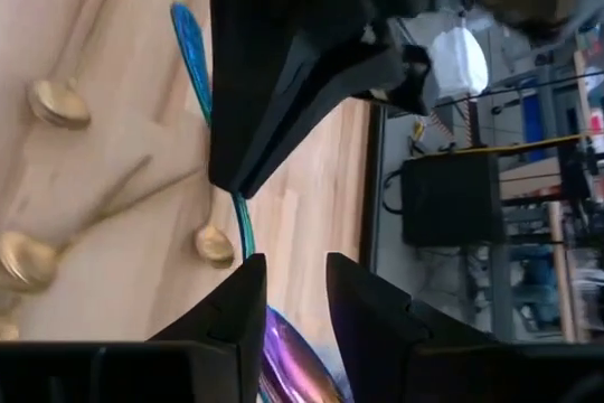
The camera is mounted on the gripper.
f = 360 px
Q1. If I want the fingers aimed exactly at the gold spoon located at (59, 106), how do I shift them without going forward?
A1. Left: 143 millimetres, up: 33 millimetres.

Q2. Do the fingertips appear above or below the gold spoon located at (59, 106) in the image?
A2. Below.

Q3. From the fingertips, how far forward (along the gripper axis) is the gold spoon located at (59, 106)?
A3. 141 millimetres.

